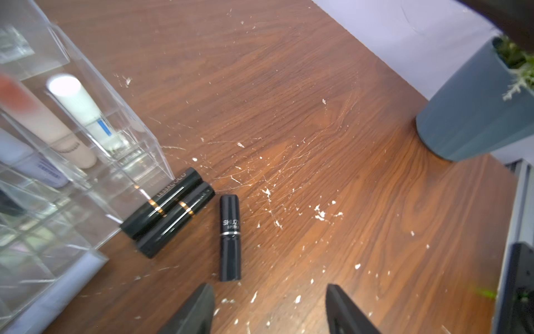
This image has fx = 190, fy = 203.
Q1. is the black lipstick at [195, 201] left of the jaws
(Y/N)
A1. Y

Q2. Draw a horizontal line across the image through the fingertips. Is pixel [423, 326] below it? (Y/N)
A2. Y.

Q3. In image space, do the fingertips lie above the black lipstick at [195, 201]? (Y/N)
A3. N.

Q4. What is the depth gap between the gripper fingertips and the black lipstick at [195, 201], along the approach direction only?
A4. I'd say 0.094 m.

